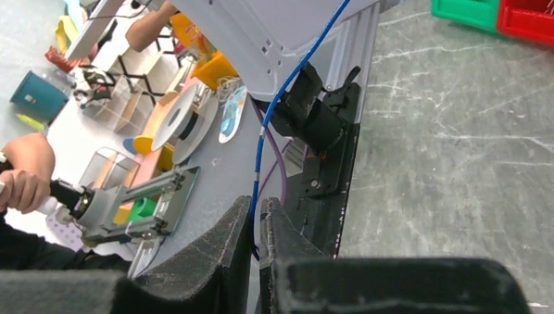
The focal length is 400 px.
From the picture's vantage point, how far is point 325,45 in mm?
787

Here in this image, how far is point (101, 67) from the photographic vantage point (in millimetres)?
2788

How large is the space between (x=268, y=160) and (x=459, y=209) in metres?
0.368

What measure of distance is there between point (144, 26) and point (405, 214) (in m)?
0.927

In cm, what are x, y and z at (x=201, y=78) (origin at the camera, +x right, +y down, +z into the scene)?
(-20.1, -20.8, 106.1)

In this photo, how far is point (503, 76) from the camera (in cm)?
45.9

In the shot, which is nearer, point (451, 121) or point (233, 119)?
point (451, 121)

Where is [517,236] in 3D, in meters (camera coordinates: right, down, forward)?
(0.214, 0.071, 0.358)

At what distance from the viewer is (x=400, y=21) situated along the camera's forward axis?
659mm

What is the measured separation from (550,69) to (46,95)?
285.9 cm

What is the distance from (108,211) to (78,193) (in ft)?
0.328

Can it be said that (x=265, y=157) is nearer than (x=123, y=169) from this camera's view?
Yes

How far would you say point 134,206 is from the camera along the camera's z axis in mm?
1052

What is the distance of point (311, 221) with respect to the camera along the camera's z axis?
21.75 inches

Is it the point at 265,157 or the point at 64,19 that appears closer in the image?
the point at 265,157

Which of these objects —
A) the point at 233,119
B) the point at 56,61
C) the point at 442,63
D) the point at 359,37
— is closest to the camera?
the point at 442,63

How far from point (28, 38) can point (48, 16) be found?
267 millimetres

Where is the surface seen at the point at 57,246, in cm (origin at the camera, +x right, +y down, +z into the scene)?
(-63.8, 26.2, 115.8)

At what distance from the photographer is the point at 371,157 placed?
1.774 feet

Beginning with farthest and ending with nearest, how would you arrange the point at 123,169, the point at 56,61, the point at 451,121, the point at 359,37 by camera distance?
the point at 56,61
the point at 123,169
the point at 359,37
the point at 451,121

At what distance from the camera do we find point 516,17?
0.434m

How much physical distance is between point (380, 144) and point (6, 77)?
293.6 cm

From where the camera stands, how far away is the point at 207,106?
1.032 meters
